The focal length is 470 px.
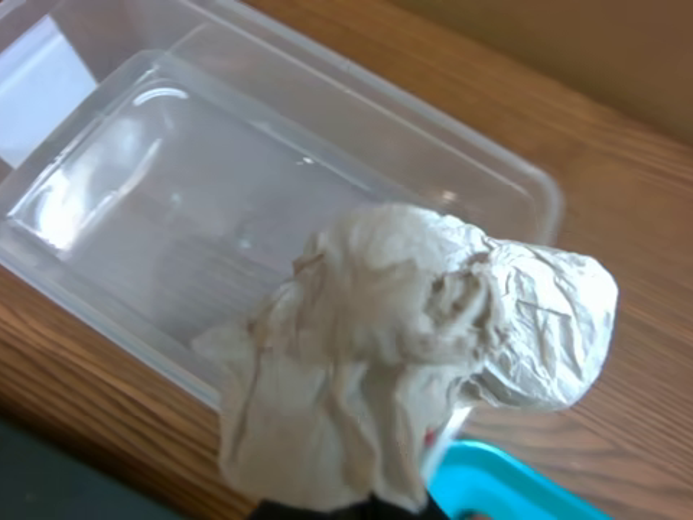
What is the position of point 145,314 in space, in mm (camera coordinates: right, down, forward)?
(-133, 36, 310)

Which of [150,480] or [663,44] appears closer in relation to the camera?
[150,480]

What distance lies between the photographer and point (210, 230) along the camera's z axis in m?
0.331

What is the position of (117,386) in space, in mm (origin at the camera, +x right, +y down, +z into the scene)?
(-144, 80, 296)

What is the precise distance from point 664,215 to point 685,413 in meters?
0.147

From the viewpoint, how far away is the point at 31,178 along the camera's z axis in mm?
324

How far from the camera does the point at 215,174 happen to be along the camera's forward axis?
0.345 metres

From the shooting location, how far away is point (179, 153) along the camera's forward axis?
0.349 meters

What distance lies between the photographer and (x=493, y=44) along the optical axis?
40.3 centimetres

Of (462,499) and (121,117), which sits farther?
(121,117)

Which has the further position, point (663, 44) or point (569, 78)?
point (569, 78)

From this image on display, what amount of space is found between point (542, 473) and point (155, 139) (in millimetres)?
353

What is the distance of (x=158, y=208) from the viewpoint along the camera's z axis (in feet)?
1.096

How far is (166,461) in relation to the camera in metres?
0.283

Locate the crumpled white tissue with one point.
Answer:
(422, 347)

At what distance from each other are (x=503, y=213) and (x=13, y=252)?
31.4cm

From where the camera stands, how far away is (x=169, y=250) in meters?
0.325

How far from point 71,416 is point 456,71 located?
14.99 inches
